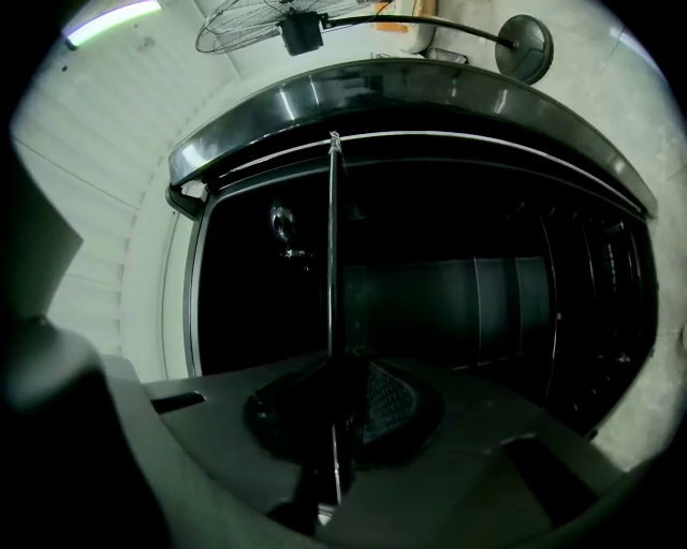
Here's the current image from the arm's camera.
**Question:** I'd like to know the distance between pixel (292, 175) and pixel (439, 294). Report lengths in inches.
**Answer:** 15.4 in

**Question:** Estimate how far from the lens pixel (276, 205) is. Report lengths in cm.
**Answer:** 15.0 cm

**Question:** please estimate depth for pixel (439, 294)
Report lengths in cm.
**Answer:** 36.6 cm

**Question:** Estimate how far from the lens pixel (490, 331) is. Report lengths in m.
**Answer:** 0.316 m

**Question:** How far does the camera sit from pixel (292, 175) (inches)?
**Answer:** 4.8 in

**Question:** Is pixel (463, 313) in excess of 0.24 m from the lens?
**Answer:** yes

